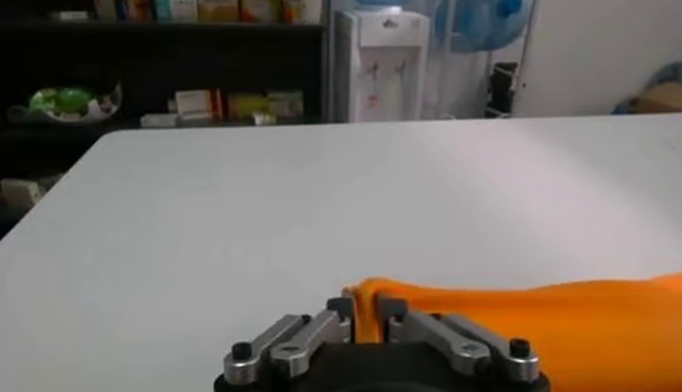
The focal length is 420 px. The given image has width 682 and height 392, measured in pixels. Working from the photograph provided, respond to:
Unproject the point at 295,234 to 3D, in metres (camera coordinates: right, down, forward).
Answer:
(-0.042, 0.035, 0.389)

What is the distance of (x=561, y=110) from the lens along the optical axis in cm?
217.1

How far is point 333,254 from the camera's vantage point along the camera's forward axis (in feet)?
1.187

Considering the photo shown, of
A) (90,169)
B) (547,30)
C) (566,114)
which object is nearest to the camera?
(90,169)

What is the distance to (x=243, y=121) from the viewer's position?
171.8 centimetres

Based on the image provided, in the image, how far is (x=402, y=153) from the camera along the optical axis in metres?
0.567

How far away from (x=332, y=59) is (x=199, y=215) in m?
1.441

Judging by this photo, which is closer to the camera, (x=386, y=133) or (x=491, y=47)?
(x=386, y=133)

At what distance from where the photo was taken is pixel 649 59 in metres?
2.125

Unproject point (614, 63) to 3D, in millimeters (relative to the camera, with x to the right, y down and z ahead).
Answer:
(1375, -665, 2102)

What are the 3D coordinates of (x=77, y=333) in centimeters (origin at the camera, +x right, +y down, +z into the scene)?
(-17.5, 9.2, 27.7)

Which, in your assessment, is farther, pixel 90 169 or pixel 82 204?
pixel 90 169

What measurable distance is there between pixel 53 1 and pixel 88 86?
31.1cm

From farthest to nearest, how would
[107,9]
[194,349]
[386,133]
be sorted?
[107,9] → [386,133] → [194,349]

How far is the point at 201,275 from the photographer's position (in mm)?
333

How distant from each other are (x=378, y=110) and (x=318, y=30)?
0.364 m

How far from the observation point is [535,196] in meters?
0.468

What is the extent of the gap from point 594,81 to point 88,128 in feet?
7.593

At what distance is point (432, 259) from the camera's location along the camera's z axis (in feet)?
1.179

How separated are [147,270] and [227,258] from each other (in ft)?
0.208

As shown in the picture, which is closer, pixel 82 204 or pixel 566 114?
pixel 82 204

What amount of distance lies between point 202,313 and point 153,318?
33 mm

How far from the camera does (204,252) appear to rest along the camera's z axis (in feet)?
1.185
